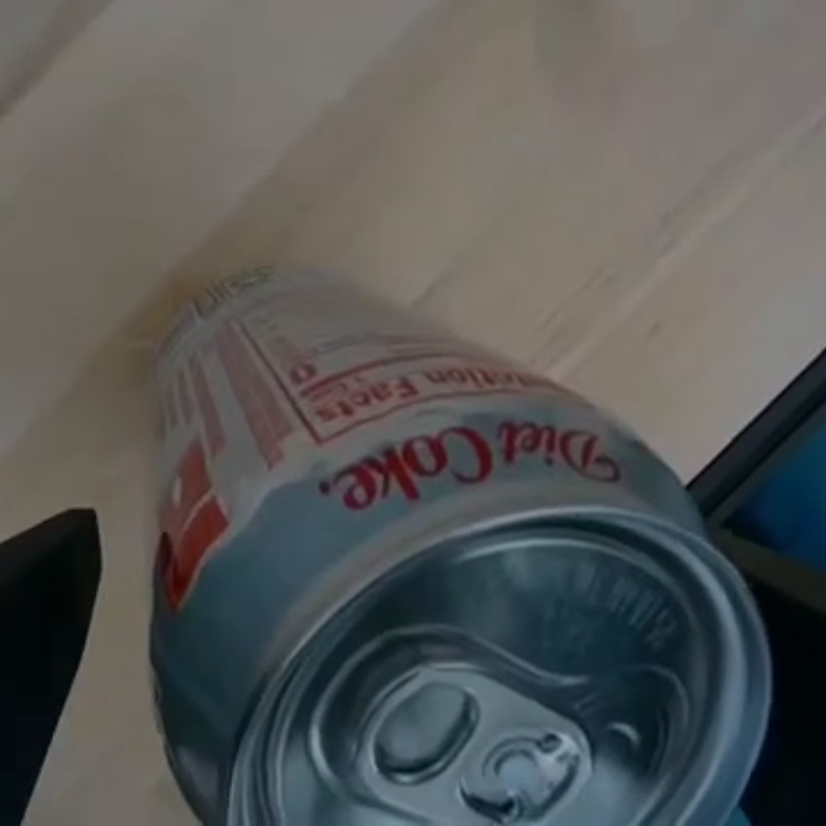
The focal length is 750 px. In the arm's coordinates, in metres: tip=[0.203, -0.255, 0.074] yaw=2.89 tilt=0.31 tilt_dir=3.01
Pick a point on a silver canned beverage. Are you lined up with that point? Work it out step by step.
Silver canned beverage: pixel (460, 650)
Spot straight below the gripper: (383, 550)
Gap right in the picture: about -0.009 m (measured in the arm's xy plane; from this camera angle, the point appears right of the landing spot)
Gap up in the picture: about 0.012 m (measured in the arm's xy plane; from this camera angle, the point appears below the landing spot)
Picture right, in the arm's axes = (cos(yaw), sin(yaw)) = (cos(2.89), sin(2.89)) = (-0.969, 0.249)
Picture up, in the arm's axes = (-sin(yaw), cos(yaw)) = (-0.249, -0.969)
Move = gap right * picture right + gap up * picture up = -0.009 * (-0.969, 0.249) + 0.012 * (-0.249, -0.969) = (0.006, -0.014) m
New position = tip + move = (0.203, -0.255) + (0.006, -0.014) = (0.209, -0.269) m
Distance to move = sqrt(0.006^2 + (-0.014)^2) = 0.015 m
Lined up (within 0.02 m)? 0.015 < 0.02, so yes
